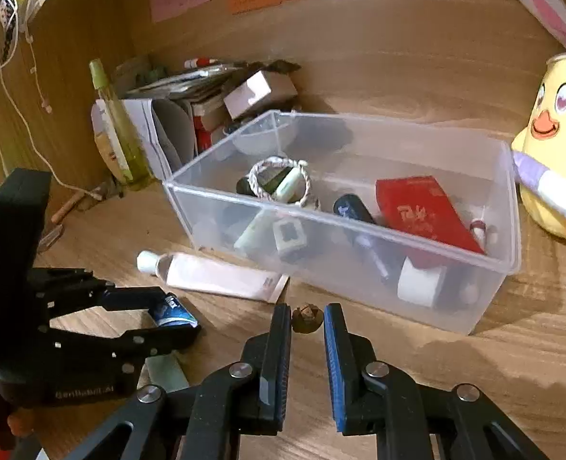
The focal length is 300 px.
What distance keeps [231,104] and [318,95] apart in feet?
0.393

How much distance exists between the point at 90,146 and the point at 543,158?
65.3 centimetres

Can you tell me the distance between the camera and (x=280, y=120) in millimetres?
324

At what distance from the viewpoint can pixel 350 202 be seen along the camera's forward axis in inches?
9.46

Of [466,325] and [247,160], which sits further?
[247,160]

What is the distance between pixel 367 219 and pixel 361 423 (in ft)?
0.594

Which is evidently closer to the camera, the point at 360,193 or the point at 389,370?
the point at 389,370

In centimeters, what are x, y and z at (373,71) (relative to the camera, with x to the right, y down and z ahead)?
(11.0, -20.1, 32.1)

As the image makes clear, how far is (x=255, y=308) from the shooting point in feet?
0.709

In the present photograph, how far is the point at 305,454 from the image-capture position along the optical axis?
0.128 m

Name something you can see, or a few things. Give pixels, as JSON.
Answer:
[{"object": "wooden counter", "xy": [548, 353]}]

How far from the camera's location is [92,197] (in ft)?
1.480

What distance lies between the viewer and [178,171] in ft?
0.805

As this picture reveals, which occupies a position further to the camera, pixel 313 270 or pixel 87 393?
pixel 313 270

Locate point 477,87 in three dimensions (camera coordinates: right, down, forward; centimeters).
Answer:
(22.3, -17.0, 26.1)

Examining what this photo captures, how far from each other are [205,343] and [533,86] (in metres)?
0.422

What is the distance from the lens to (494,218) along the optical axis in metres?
0.189

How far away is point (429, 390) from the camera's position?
0.069 meters
